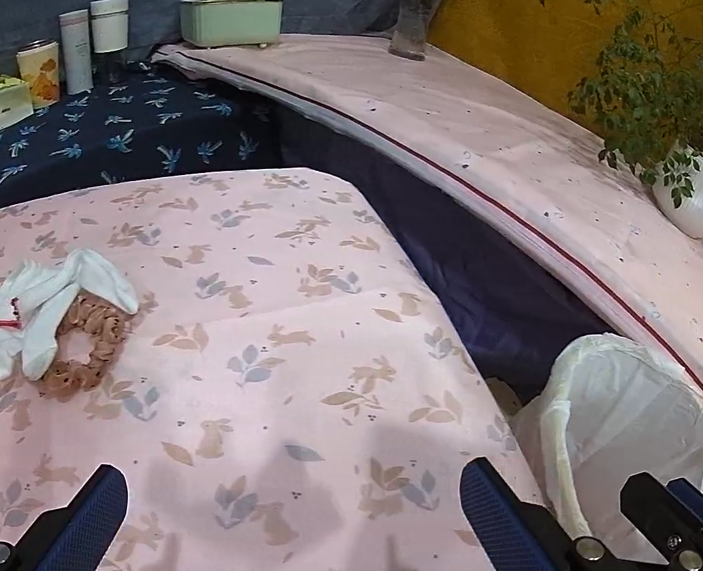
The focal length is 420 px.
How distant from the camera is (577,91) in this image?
0.612 m

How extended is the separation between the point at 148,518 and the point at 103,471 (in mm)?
103

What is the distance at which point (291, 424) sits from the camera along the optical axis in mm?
216

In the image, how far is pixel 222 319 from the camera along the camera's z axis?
260 millimetres

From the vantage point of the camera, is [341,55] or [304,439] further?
[341,55]

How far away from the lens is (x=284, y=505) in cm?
18.2

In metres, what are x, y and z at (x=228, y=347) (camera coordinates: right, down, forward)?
(-0.076, 0.038, 0.245)

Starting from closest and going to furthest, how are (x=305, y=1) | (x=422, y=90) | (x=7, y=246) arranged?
(x=7, y=246), (x=422, y=90), (x=305, y=1)

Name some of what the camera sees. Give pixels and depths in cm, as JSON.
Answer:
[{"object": "crumpled white tissue", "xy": [46, 310], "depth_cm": 21.1}, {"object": "bench", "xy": [289, 378], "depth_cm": 23.8}, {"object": "soft brown ruffled scrunchie", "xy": [83, 351], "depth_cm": 21.8}]

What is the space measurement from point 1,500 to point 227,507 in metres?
0.128

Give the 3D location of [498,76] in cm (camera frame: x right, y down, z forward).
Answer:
(42.0, -58.4, 99.9)

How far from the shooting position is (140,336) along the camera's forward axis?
0.778ft

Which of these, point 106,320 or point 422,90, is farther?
point 422,90

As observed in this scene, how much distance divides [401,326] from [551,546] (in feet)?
0.712

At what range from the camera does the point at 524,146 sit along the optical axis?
1.852 feet

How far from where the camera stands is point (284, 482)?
190mm

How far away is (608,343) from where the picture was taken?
30.4cm

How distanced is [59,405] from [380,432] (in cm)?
18.8
